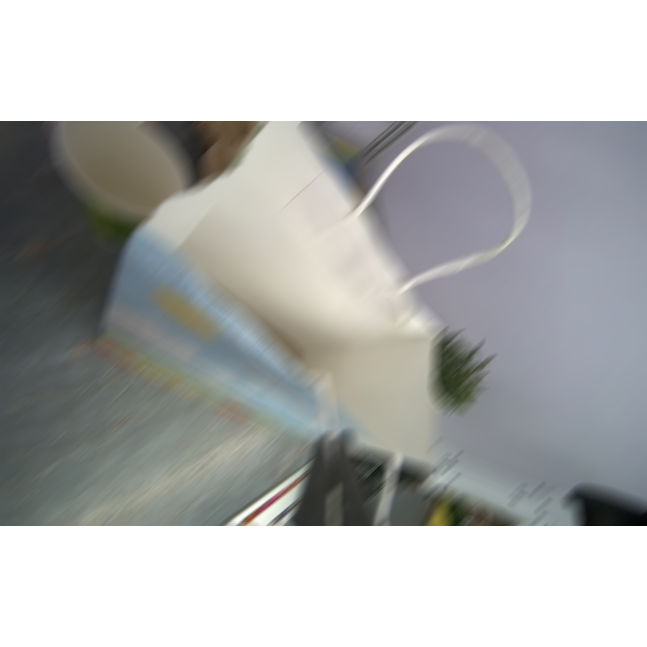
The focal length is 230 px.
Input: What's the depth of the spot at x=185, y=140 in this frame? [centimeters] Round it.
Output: Approximately 34 cm.
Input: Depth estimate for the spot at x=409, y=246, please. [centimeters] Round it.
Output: Approximately 71 cm.
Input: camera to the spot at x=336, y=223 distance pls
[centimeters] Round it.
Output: Approximately 16 cm.
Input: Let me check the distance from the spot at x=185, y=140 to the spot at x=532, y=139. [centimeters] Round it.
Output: Approximately 70 cm.
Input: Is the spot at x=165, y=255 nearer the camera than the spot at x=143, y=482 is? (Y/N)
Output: Y.
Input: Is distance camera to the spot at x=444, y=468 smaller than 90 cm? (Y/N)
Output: Y.
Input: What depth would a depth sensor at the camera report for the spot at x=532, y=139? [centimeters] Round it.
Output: Approximately 50 cm.
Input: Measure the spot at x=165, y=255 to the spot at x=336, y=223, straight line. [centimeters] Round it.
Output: Approximately 12 cm.
